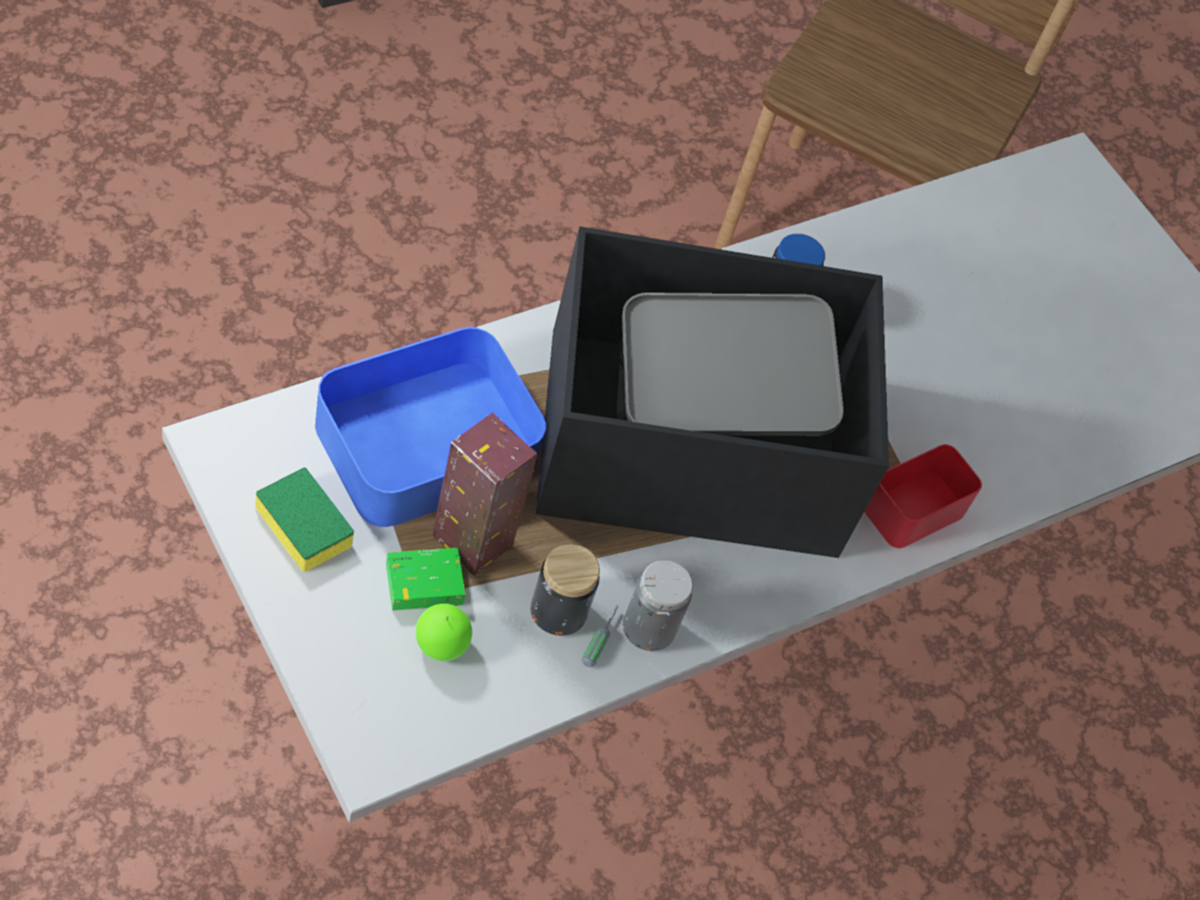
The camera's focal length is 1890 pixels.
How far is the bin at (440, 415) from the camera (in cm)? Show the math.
True size ≈ 26.8 cm
Opposite edges: (332, 462), (521, 380)
Size in the image = √((521 - 332)² + (462 - 380)²) = 206 px
Distance = focal length × true size / size in the image = 1890 × 26.8 / 206 = 245.9 cm
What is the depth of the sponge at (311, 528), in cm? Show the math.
True size ≈ 12.0 cm
Opposite edges: (276, 481), (332, 556)
Size in the image = √((332 - 276)² + (556 - 481)²) = 94 px
Distance = focal length × true size / size in the image = 1890 × 12.0 / 94 = 241.3 cm
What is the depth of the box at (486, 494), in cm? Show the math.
True size ≈ 9.9 cm
Opposite edges: (443, 483), (523, 504)
Size in the image = √((523 - 443)² + (504 - 483)²) = 83 px
Distance = focal length × true size / size in the image = 1890 × 9.9 / 83 = 225.4 cm
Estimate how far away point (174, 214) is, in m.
3.654
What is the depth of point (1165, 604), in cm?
355.2
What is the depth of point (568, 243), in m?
3.789
